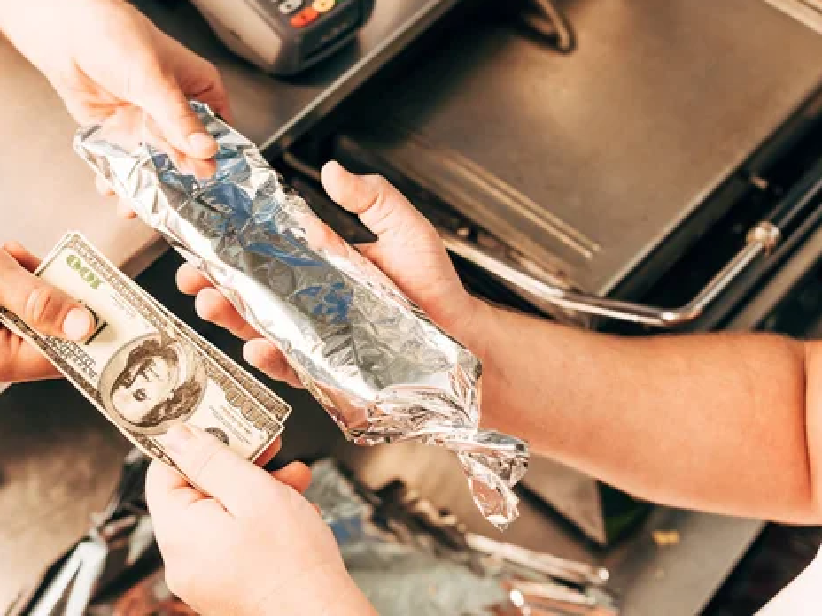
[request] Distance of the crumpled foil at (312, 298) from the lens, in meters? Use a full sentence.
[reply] Seen from the camera, the crumpled foil at (312, 298) lies at a depth of 0.763 meters.
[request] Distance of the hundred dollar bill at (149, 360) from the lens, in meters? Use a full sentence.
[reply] Seen from the camera, the hundred dollar bill at (149, 360) lies at a depth of 0.789 meters.
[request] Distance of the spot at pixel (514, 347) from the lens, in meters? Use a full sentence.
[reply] Seen from the camera, the spot at pixel (514, 347) lies at a depth of 0.855 meters.
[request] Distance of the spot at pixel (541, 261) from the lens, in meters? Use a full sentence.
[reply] Seen from the camera, the spot at pixel (541, 261) lies at a depth of 0.908 meters.
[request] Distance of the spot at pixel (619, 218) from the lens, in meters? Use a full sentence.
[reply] Seen from the camera, the spot at pixel (619, 218) lies at a depth of 0.931 meters.
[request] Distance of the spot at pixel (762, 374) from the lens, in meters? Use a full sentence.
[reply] Seen from the camera, the spot at pixel (762, 374) lies at a depth of 0.861 meters.
